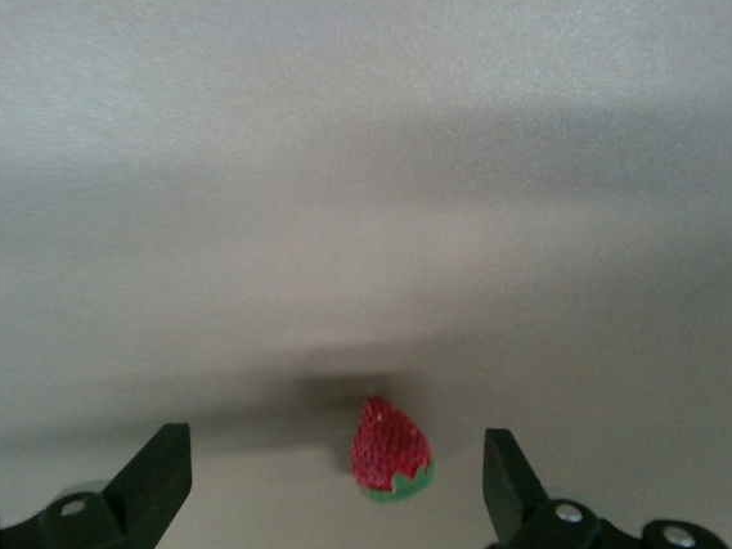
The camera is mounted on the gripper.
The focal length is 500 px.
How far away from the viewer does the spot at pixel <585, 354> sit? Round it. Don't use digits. nineteen centimetres
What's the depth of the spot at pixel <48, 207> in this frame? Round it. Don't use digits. seventeen centimetres
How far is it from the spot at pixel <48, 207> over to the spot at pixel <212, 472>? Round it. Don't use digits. twelve centimetres
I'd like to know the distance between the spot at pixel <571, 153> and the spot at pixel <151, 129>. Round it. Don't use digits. fourteen centimetres
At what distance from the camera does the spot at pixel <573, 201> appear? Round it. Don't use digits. eighteen centimetres
